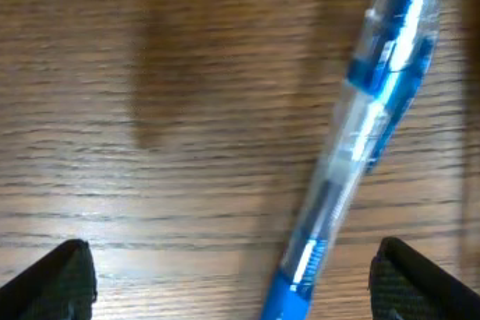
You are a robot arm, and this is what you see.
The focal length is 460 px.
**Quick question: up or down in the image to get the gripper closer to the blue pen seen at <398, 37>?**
up

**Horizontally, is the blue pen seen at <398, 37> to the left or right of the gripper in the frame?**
right

